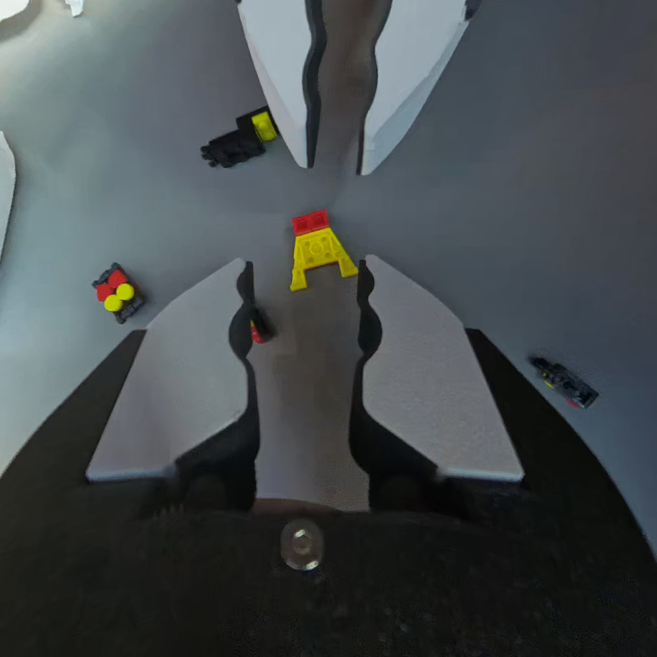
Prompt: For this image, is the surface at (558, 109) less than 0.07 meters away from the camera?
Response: No

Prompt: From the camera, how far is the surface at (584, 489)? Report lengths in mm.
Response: 65 millimeters

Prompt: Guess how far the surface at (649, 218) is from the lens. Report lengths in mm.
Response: 154 millimeters

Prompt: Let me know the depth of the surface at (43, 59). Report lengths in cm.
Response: 21.0 centimeters

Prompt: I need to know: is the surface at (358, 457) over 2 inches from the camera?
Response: Yes

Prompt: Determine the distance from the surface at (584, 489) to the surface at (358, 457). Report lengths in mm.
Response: 38 millimeters

